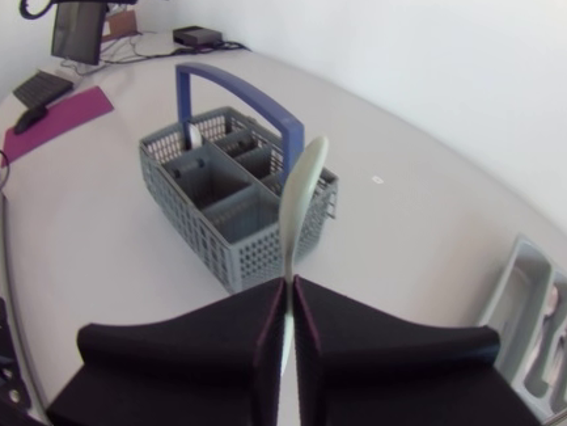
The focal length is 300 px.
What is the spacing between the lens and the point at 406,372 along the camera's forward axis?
0.04 metres

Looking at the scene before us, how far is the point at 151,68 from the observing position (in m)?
0.85

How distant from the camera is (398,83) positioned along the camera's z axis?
0.66 m

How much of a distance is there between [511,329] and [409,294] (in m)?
0.18

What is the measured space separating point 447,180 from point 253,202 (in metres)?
0.43

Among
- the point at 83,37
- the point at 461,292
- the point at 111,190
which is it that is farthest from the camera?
the point at 83,37

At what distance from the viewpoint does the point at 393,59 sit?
63.6 cm

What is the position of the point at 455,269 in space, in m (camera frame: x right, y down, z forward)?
(0.257, 0.087, 0.391)

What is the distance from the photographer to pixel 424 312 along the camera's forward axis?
343 mm

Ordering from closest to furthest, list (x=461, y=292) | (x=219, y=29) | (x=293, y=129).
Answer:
(x=293, y=129) < (x=461, y=292) < (x=219, y=29)

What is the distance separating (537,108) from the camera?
0.42m

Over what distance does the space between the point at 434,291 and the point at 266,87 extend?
0.65 m

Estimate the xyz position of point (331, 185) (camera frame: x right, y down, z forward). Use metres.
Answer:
(0.053, -0.030, 0.323)

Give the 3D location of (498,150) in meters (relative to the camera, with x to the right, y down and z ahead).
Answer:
(0.489, -0.141, 0.541)

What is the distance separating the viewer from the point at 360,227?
0.44m

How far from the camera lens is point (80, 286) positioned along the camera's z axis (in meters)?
0.33

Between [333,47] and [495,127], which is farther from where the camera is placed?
[333,47]

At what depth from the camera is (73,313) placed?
300 mm

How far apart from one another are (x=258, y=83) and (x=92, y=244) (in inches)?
24.02

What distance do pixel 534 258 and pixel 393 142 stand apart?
15.31 inches

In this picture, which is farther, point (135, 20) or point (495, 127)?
point (135, 20)

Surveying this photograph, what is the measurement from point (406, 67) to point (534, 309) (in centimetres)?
59.7
